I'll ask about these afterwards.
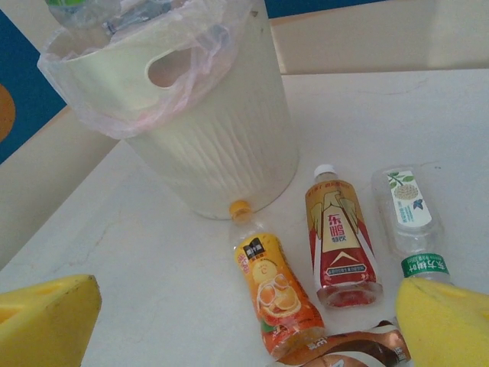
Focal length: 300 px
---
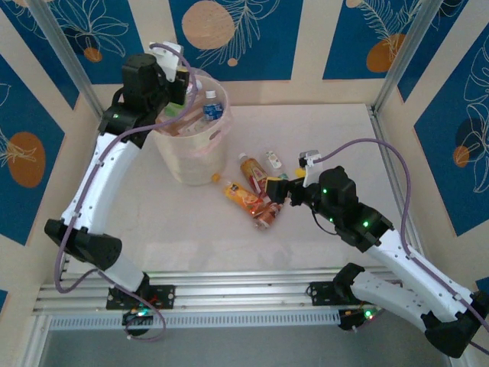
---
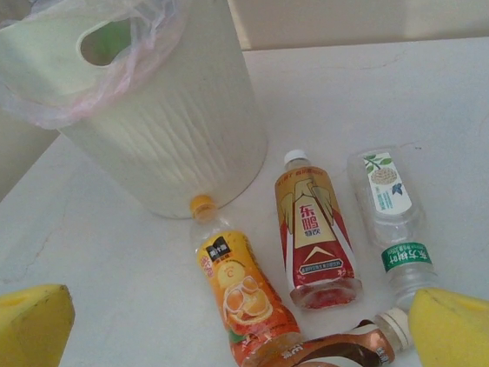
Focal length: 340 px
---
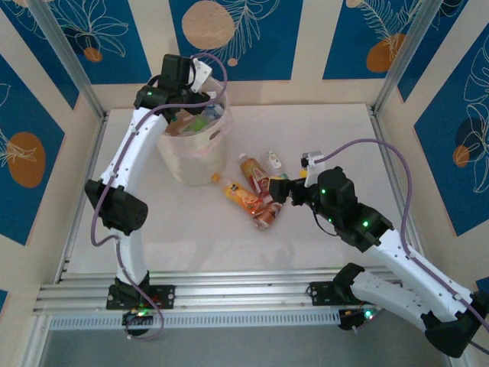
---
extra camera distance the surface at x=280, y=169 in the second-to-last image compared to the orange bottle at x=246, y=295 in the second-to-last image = 15.7 cm
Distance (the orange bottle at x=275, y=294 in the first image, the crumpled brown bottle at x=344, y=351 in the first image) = 8.0 cm
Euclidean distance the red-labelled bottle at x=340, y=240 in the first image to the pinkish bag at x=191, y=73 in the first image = 22.5 cm
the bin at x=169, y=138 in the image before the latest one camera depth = 34.5 cm
